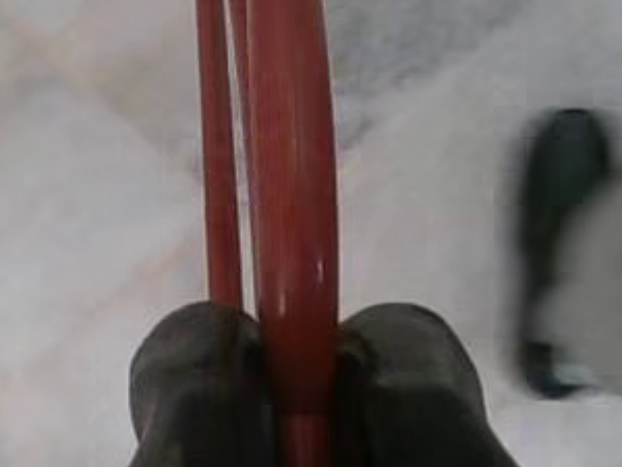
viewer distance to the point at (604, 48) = 579 mm
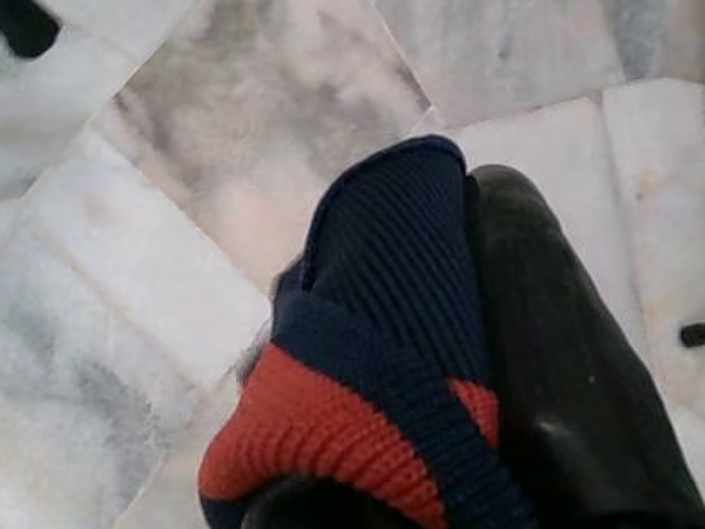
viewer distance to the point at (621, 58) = 811 mm
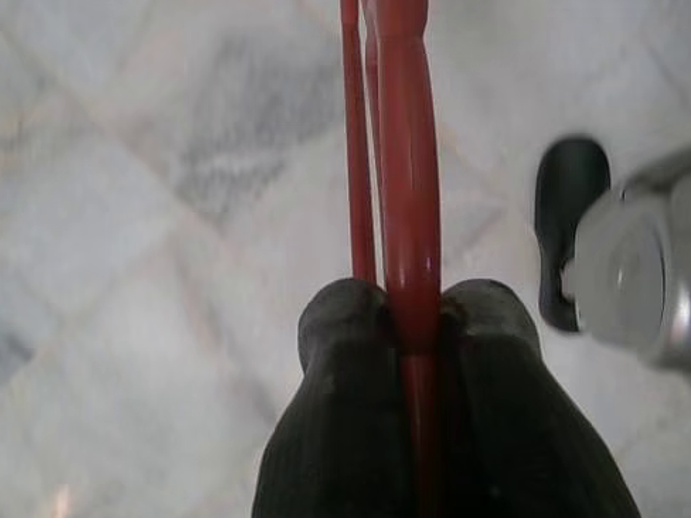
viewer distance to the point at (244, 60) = 625 mm
